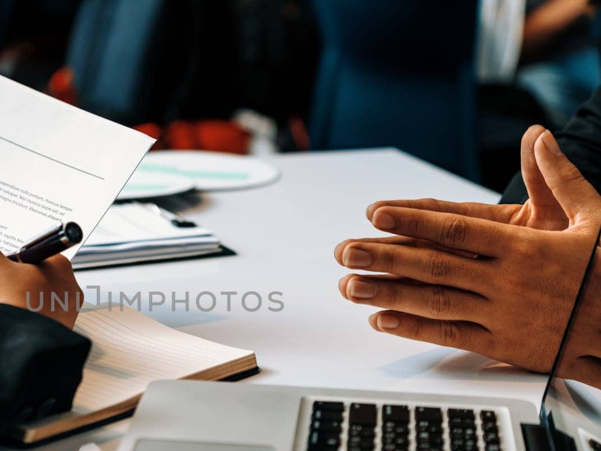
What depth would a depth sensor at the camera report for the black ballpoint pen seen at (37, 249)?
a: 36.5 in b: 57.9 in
a: 36.5 in
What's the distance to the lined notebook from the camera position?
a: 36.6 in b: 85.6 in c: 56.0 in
a: 36.6 in
